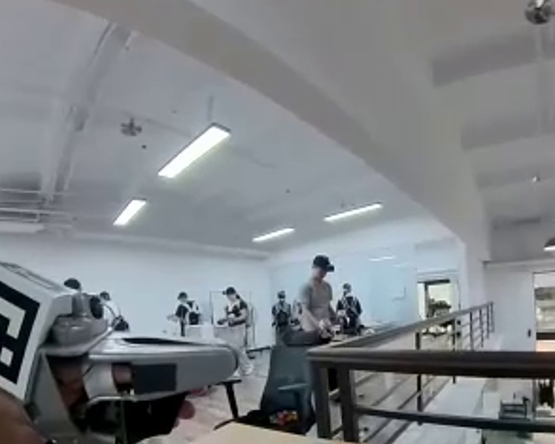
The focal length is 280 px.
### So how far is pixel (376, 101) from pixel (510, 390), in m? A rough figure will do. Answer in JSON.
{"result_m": 7.7}

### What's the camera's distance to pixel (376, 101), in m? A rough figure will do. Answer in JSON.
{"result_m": 1.9}

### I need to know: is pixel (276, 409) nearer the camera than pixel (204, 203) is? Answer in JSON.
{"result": true}

